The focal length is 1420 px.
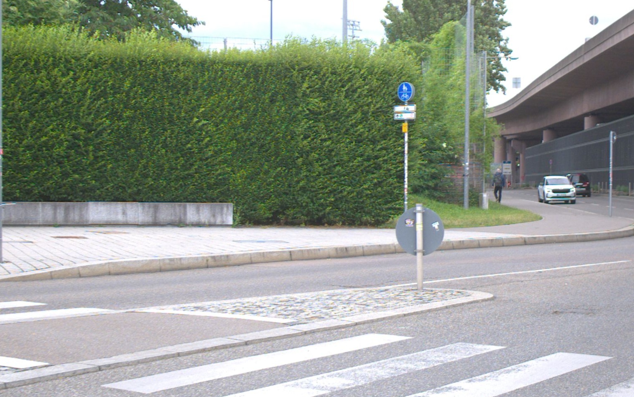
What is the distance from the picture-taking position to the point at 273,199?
3093 cm

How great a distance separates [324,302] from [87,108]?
14.4 metres

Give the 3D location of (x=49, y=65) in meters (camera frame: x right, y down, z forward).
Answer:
(-5.44, -2.68, 28.93)

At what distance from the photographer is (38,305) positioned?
50.8 ft

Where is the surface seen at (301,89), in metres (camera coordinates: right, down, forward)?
(-0.33, -2.35, 30.91)

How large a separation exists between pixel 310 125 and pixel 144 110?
3714 millimetres

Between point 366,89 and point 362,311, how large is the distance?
1694 centimetres

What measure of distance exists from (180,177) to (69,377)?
65.3ft

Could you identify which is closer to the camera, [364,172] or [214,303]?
[214,303]

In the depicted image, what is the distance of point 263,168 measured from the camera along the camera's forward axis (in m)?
30.7

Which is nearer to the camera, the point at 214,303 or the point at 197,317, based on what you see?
the point at 197,317

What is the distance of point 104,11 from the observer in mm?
31765

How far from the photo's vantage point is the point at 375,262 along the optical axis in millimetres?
23213

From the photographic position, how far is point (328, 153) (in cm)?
3106

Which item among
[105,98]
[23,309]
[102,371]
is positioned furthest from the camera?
[105,98]

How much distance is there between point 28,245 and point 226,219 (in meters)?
7.68

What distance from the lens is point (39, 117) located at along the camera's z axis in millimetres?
28812

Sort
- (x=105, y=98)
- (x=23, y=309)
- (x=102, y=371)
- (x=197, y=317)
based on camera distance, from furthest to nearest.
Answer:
(x=105, y=98), (x=23, y=309), (x=197, y=317), (x=102, y=371)

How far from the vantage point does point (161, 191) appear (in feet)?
98.1

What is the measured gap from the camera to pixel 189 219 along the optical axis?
29802 millimetres

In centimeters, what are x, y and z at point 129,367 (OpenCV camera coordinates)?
(-143, 127, 1082)

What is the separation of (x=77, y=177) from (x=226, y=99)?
11.7 ft

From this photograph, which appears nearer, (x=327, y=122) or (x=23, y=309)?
(x=23, y=309)
